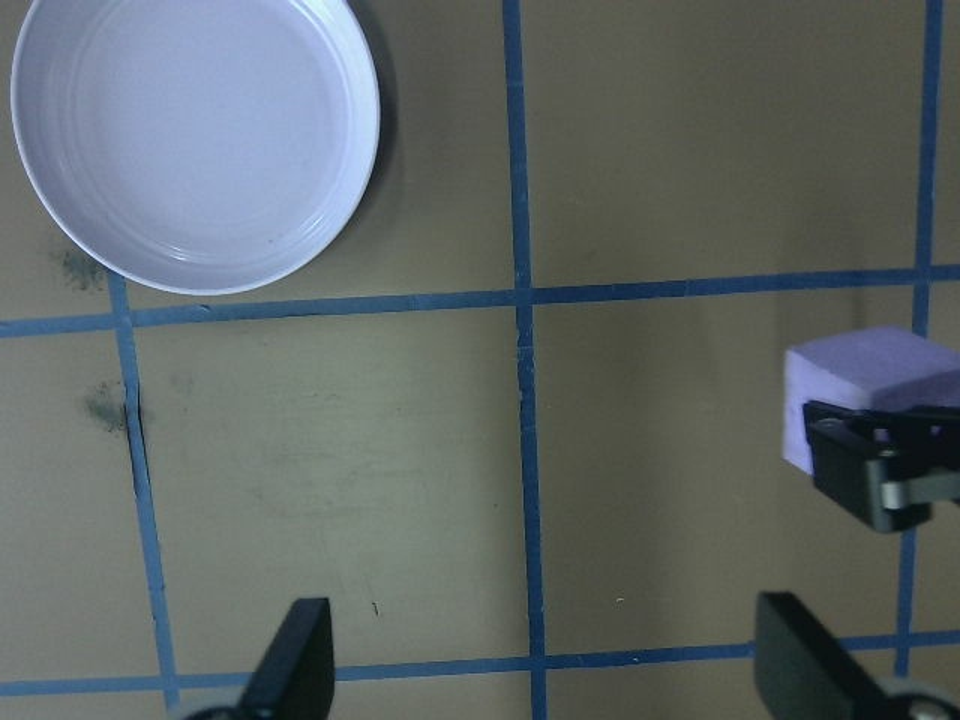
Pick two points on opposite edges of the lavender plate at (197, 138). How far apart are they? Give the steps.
True span ≈ 19.3 cm
Edge pixels: (18, 147), (377, 147)
Apparent span = 377 - 18 = 359 px
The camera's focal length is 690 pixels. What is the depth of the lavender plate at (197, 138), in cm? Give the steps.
Distance from the camera = focal length · true span / apparent span = 690 · 19.3 / 359 = 37.1 cm
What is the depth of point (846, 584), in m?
0.447
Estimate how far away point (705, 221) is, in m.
0.411
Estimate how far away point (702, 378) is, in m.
0.426
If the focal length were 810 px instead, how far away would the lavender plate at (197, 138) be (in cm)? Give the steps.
Distance from the camera = focal length · true span / apparent span = 810 · 19.3 / 359 = 43.5 cm
